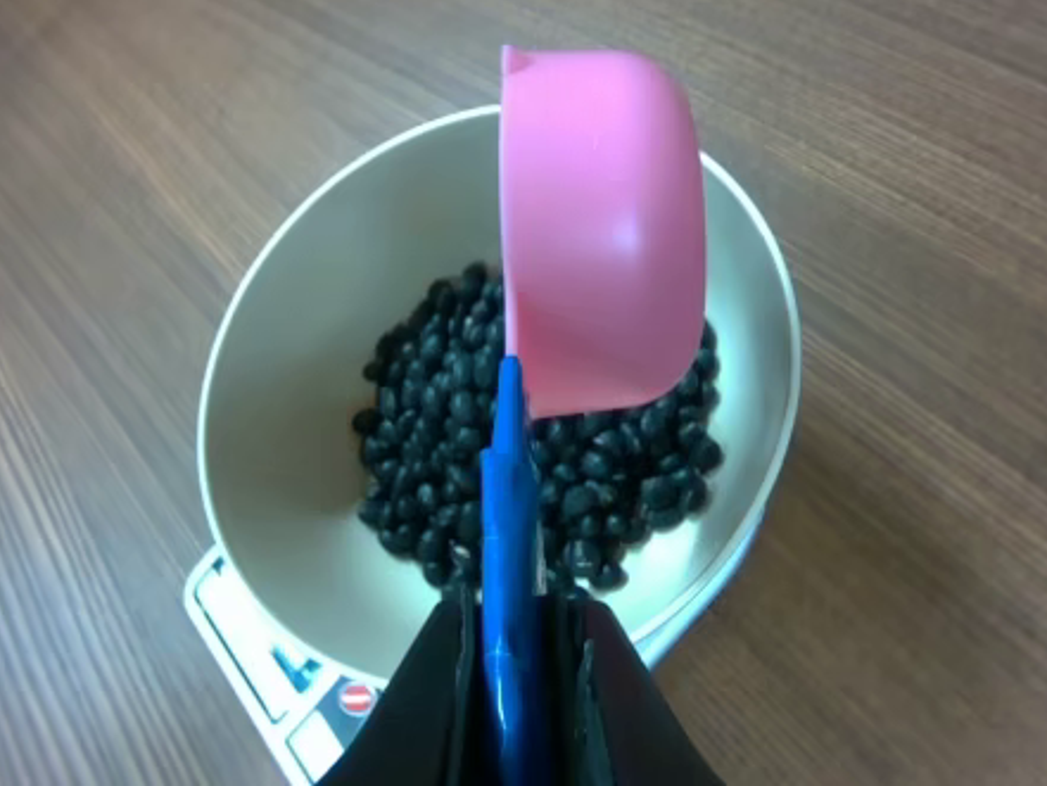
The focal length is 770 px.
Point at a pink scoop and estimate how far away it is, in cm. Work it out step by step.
Location: (601, 188)
Edge pixels: (599, 53), (606, 407)
Span in the image = sqrt((606 - 599)**2 + (407 - 53)**2) = 354 px
Actual span ~ 6.3 cm
Depth = focal length * actual span / span in the image = 770 * 6.3 / 354 = 13.7 cm
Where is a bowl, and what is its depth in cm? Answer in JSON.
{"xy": [397, 224], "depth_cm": 26.1}
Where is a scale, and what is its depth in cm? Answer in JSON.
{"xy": [307, 704], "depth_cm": 26.8}
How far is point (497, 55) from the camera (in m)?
0.391
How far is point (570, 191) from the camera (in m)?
0.125
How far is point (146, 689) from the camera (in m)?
0.311
